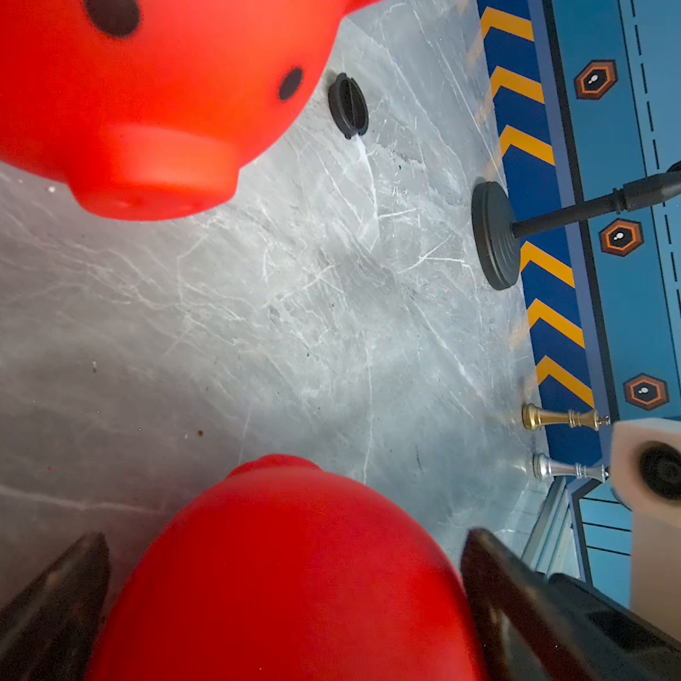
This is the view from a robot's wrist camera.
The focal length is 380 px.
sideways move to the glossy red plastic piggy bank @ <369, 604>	1.6 cm to the right.
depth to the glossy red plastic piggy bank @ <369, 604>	7.4 cm.
